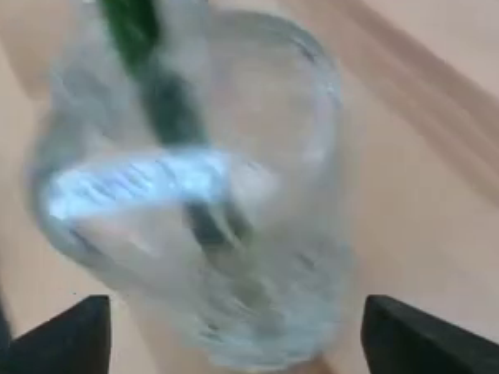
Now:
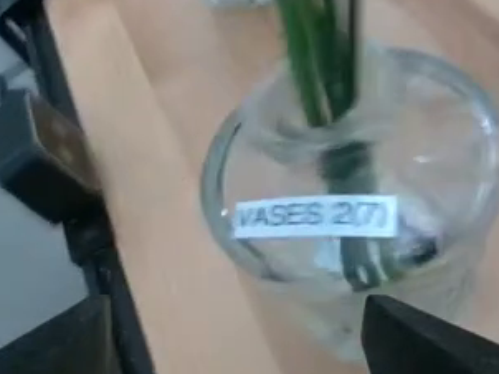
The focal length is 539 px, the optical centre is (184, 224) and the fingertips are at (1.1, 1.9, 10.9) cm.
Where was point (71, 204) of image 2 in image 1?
out of view
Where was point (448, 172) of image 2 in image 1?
[287, 130]
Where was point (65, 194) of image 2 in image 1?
out of view
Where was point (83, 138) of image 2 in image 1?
out of view
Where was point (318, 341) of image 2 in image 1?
[201, 353]
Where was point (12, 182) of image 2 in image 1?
out of view
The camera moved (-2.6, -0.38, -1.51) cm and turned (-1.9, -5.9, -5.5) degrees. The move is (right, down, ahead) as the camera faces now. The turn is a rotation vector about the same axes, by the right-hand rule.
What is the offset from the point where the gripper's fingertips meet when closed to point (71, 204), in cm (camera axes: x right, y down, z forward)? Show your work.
Same point in image 1: out of view, so can't triangulate
Depth ≈ 24.9 cm
Right of the camera = (x − centre x) × depth ÷ focal length = (71 − 184) × 24.9 ÷ 539 = -5.2 cm
Down from the camera = (y − centre y) × depth ÷ focal length = (204 − 224) × 24.9 ÷ 539 = -0.9 cm
Offset = (right, down, depth) − fingertips = (-5.2, -0.9, 24.9) − (1.1, 1.9, 10.9) = (-6.3, -2.8, 14.0) cm
Between the fingers? no
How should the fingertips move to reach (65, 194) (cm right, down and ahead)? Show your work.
Same point in image 1: out of view, so can't triangulate
Depth ≈ 24.3 cm
Right of the camera = (x − centre x) × depth ÷ focal length = (65 − 184) × 24.3 ÷ 539 = -5.4 cm
Down from the camera = (y − centre y) × depth ÷ focal length = (194 − 224) × 24.3 ÷ 539 = -1.4 cm
Offset = (right, down, depth) − fingertips = (-5.4, -1.4, 24.3) − (1.1, 1.9, 10.9) = (-6.5, -3.3, 13.4) cm
Between the fingers? no
